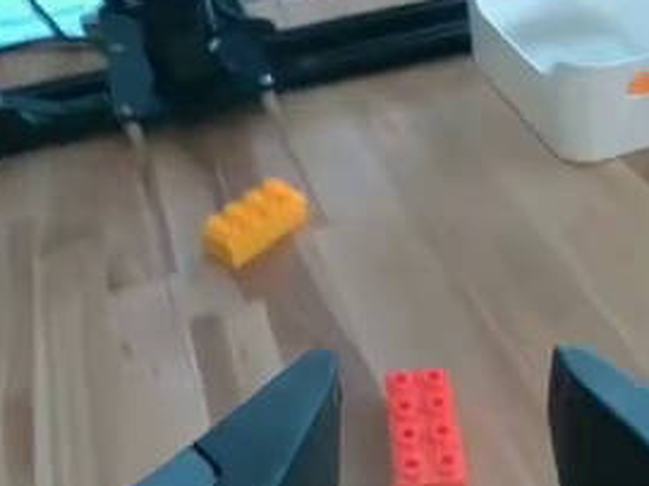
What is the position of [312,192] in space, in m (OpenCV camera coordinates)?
(-0.007, -0.035, 0.536)

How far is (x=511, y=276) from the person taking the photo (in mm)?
458

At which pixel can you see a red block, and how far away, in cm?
[427,434], 35.9 cm

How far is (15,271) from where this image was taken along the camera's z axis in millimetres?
505

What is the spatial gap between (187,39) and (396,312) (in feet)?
0.904

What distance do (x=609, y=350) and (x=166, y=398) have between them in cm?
23.9

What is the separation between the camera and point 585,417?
0.290ft

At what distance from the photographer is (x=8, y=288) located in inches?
19.44

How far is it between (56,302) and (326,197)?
184 millimetres

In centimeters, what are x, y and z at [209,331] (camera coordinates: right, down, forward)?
(-6.5, 5.1, 45.0)

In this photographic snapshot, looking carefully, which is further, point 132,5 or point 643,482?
point 132,5

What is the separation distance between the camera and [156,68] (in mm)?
602

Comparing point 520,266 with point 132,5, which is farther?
point 132,5

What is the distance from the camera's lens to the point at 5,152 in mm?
605

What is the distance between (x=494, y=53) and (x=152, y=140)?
272 millimetres

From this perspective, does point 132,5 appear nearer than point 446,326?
No

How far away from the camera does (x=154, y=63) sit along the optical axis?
599 mm

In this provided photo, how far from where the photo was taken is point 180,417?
1.330 feet
